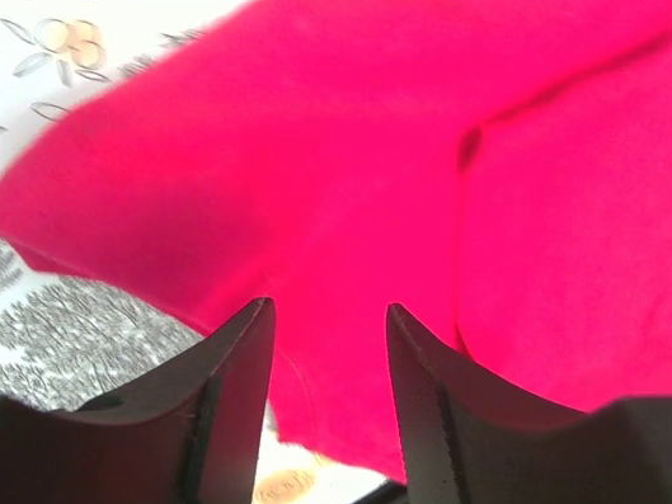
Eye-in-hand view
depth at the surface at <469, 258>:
23.8 cm
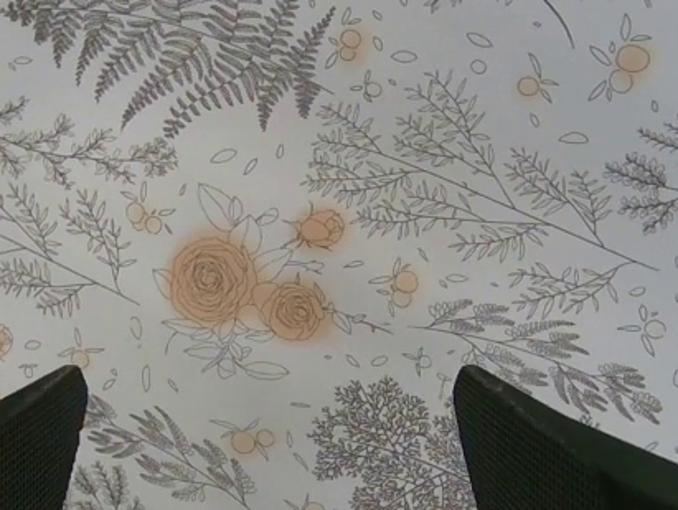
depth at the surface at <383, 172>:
29.2 cm
